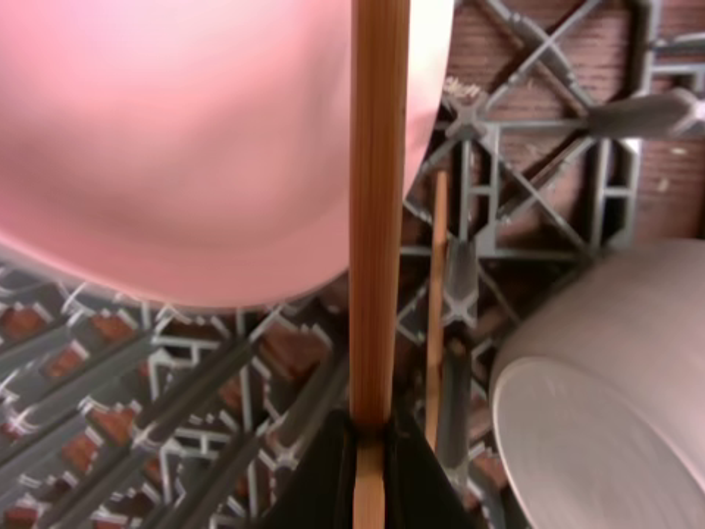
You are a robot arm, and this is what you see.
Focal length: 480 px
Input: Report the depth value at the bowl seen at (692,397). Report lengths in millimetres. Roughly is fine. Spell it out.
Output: ninety-five millimetres
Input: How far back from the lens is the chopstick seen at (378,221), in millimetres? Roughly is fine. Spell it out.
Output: seventy millimetres
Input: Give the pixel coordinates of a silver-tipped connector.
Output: not visible
